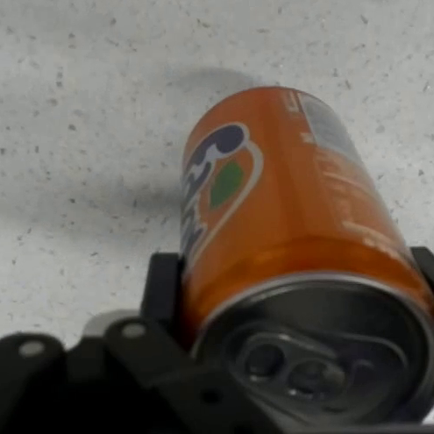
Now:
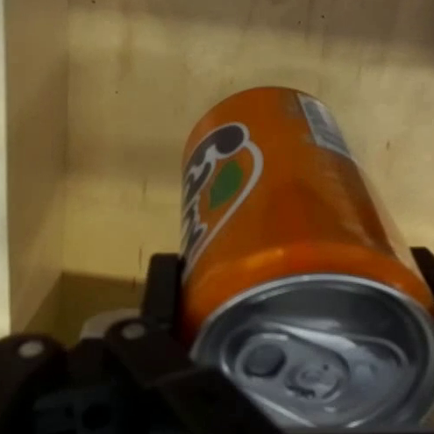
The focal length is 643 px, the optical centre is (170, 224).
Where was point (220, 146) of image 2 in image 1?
moved
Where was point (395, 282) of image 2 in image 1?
moved
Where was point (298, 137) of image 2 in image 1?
moved
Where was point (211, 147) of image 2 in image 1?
moved
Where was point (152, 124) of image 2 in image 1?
out of view
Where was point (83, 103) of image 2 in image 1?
out of view
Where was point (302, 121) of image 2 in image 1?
moved
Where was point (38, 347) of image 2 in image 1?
on the gripper
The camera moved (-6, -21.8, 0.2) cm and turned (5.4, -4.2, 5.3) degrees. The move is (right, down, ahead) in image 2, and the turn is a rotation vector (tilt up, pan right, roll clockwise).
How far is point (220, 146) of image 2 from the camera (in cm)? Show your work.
Same point in image 1: it moved, so can't triangulate
Estimated depth ≈ 17.7 cm
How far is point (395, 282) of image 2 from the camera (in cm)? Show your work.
Same point in image 1: it moved, so can't triangulate
Estimated depth ≈ 12.6 cm
